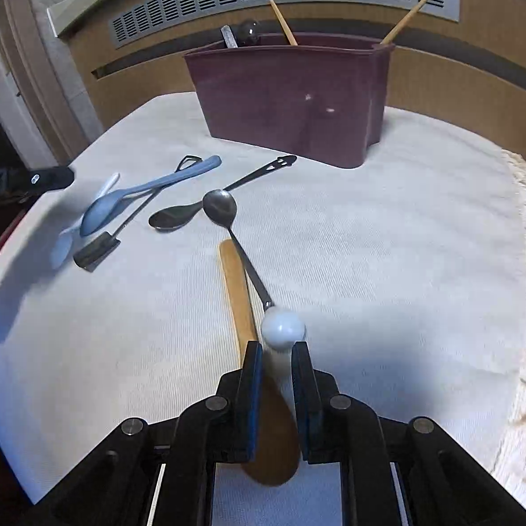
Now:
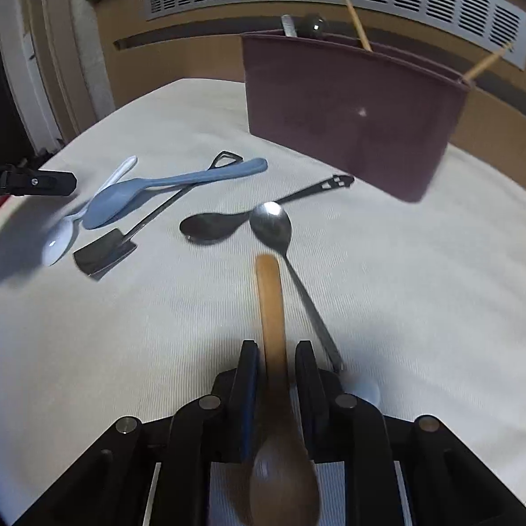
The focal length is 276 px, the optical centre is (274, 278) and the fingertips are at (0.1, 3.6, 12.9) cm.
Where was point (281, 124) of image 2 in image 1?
[232, 123]
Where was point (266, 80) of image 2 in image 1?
[213, 90]
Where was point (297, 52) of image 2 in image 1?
[234, 60]
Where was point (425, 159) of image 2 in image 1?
[357, 127]
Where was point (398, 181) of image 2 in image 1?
[337, 151]
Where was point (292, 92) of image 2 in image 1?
[233, 95]
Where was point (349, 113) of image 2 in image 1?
[287, 102]
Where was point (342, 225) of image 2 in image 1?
[285, 199]
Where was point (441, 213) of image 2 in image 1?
[383, 172]
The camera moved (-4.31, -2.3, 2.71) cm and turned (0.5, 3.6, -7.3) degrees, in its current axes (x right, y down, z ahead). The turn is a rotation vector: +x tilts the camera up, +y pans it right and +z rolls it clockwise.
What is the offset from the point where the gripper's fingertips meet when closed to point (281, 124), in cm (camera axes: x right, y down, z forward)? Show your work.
Same point in image 1: (232, 123)
Lens distortion: too large to triangulate
Depth by eye ~ 21.0 cm
Right of the camera ~ 0.6 cm
Down from the camera ~ -13.3 cm
Offset = (right, down, depth) - fingertips = (0.6, -13.3, 21.0) - (0.1, 3.6, 12.9) = (0.5, -16.9, 8.1) cm
Is that point where the fingertips would close? no
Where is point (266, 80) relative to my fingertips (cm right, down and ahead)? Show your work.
Same point in image 1: (213, 90)
Lens distortion: too large to triangulate
Depth by eye ~ 18.3 cm
Right of the camera ~ -0.7 cm
Down from the camera ~ -16.3 cm
Offset = (right, down, depth) - fingertips = (-0.7, -16.3, 18.3) - (0.1, 3.6, 12.9) = (-0.8, -19.9, 5.4) cm
Is that point where the fingertips would close? no
